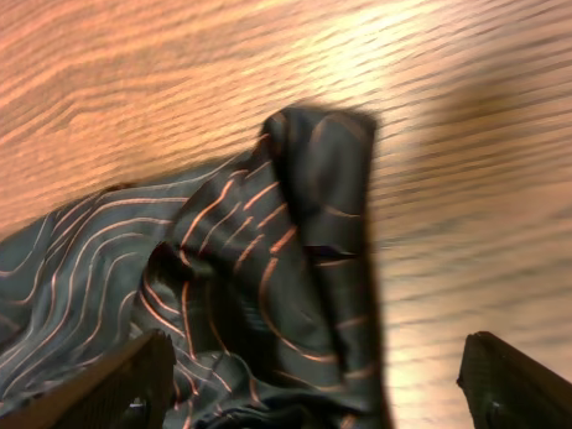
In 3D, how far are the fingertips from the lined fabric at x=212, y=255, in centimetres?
8.8 centimetres, roughly.
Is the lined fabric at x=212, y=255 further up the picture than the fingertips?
Yes.
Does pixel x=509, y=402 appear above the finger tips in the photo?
No.
